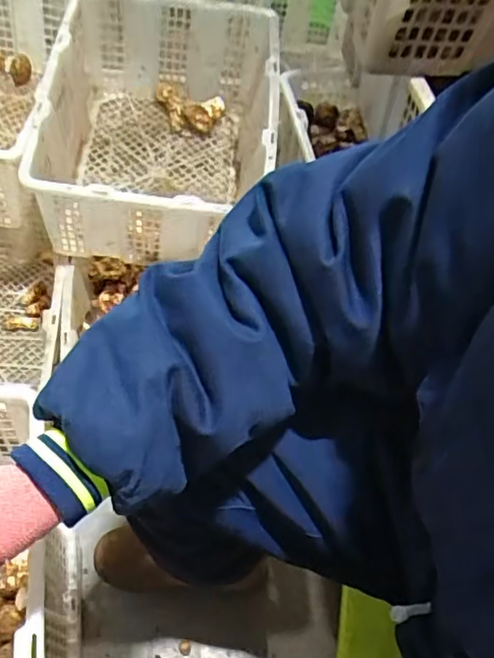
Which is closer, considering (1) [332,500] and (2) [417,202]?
(2) [417,202]

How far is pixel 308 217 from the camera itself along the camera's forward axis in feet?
1.173

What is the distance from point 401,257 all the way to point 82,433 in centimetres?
19.6

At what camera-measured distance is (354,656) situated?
25.96 inches

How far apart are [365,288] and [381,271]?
1.2 cm

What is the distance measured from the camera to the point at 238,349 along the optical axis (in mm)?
346

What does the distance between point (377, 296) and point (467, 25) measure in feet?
1.556

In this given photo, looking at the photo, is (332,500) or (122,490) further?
(332,500)

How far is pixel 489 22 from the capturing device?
2.273ft

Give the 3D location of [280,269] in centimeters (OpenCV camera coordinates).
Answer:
(1.8, -3.2, 35.6)

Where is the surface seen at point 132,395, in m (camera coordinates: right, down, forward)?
(-0.067, 0.039, 0.326)

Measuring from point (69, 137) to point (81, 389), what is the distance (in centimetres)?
79.4

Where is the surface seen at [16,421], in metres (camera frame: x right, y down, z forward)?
(-0.229, 0.091, 0.540)

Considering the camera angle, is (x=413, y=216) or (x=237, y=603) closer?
(x=413, y=216)

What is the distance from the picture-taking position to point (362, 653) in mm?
644

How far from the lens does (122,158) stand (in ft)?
3.468

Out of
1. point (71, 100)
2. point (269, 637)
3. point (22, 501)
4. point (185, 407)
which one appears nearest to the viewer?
point (22, 501)

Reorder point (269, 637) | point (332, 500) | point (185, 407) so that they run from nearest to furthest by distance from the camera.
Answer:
point (185, 407)
point (332, 500)
point (269, 637)

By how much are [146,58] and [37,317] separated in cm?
48.9

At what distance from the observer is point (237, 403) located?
34.8 cm

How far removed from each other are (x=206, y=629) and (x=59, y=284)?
0.567m

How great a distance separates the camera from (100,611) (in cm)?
74.7

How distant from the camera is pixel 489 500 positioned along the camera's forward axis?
0.252 m
